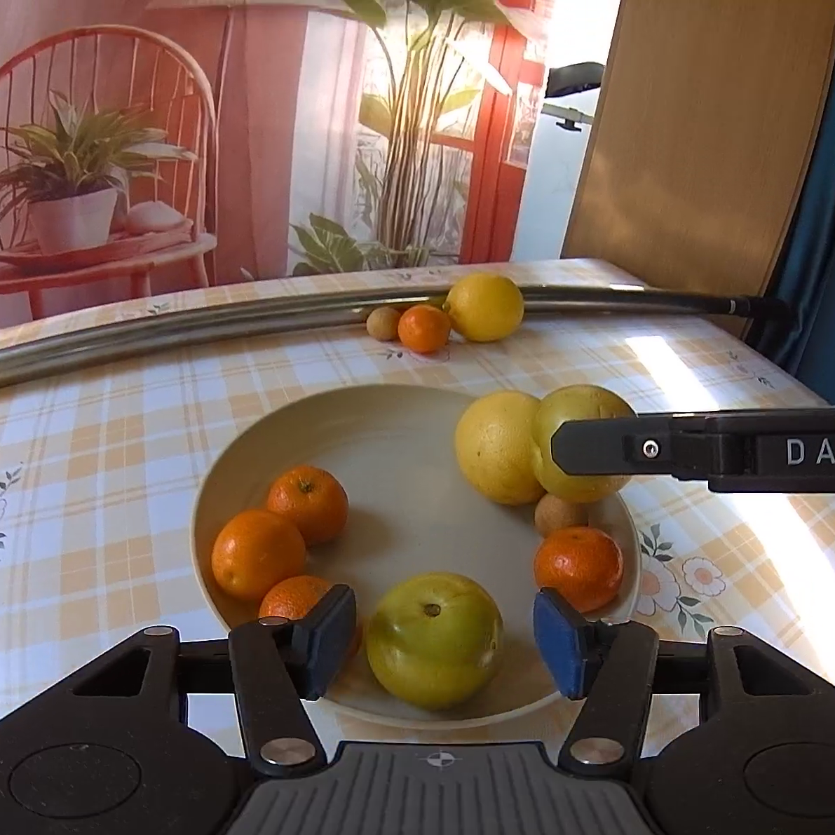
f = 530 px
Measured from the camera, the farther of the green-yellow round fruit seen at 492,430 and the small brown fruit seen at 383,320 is the small brown fruit.
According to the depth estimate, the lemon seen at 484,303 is 15.0 inches from the camera.
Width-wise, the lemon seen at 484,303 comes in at 2.4 inches.
